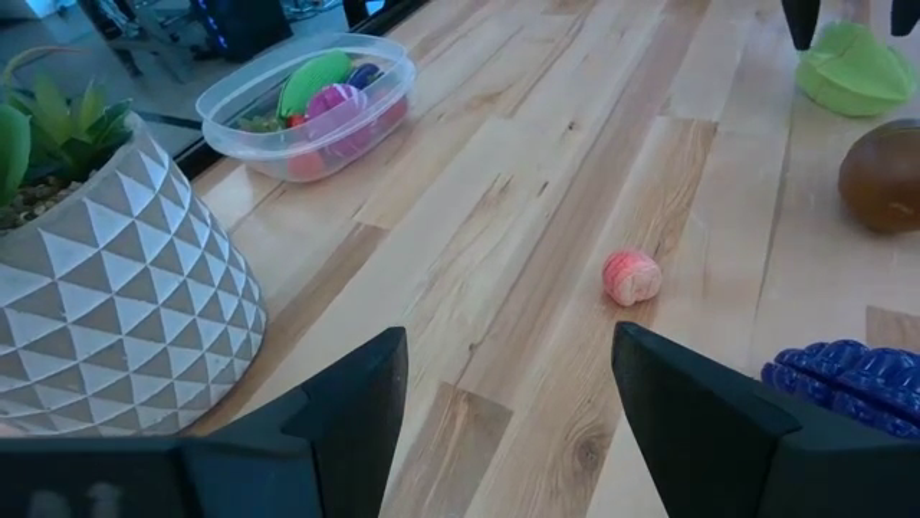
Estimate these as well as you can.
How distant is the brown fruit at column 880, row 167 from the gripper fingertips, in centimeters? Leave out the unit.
23.4

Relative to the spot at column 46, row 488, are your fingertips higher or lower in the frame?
higher

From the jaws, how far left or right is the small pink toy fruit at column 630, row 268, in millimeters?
right 71

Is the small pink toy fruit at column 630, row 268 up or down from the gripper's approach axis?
down

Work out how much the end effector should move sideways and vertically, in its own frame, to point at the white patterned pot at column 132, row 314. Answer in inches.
left 5.9, down 1.2

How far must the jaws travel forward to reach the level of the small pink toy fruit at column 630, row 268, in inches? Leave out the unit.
4.7

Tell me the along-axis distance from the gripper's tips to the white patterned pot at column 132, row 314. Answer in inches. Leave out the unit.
3.1

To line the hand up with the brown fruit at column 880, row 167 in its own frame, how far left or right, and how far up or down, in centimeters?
right 19.2, up 2.3

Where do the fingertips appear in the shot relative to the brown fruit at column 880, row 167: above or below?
below

